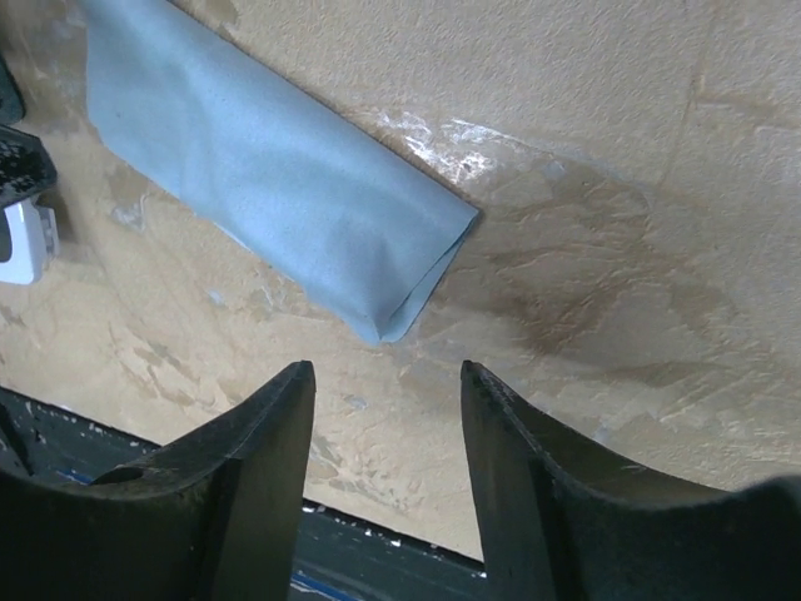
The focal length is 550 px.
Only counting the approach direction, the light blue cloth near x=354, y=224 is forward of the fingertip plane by 0.042 metres.
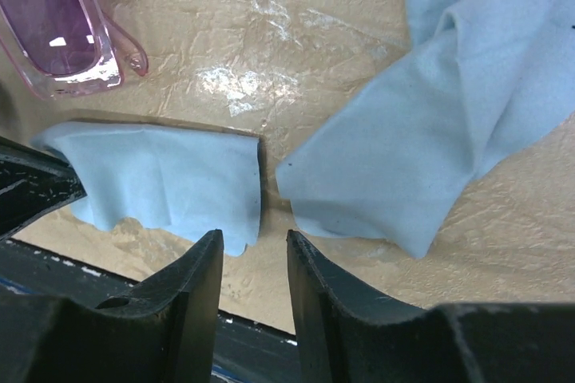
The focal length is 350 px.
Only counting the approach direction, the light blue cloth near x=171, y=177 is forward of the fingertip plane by 0.046 metres.
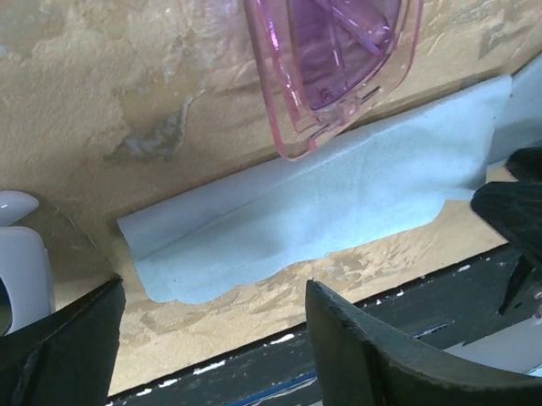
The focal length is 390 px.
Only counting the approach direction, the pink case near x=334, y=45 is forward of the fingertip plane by 0.027 metres.
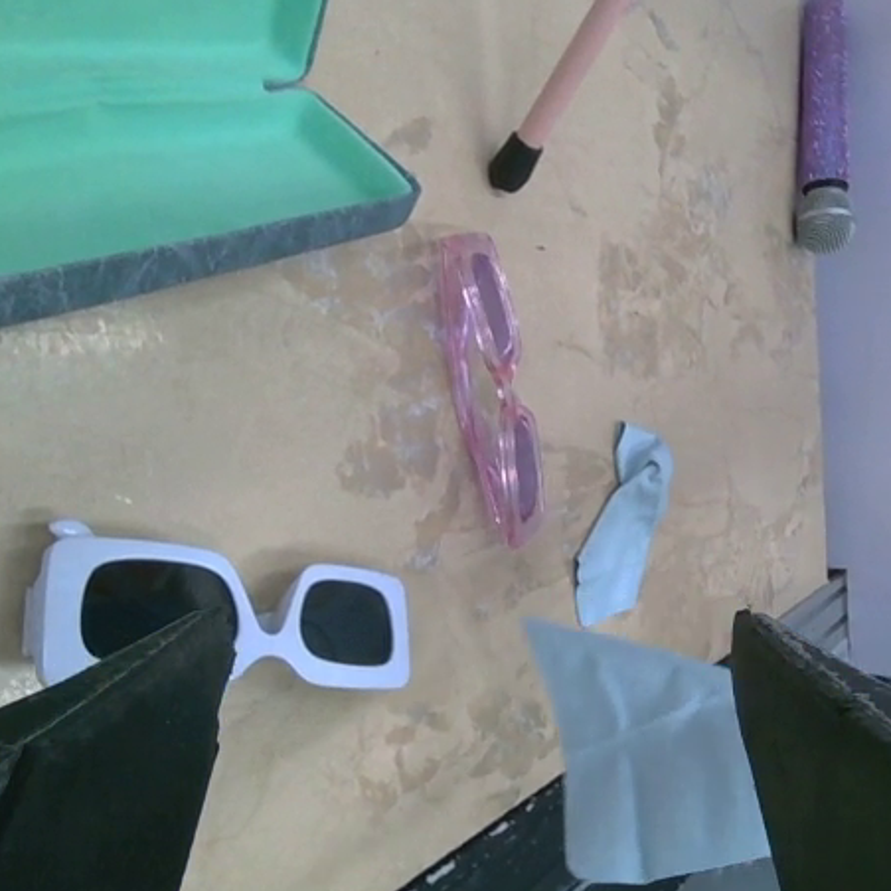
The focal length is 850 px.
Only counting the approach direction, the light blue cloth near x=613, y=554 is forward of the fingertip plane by 0.225 metres.
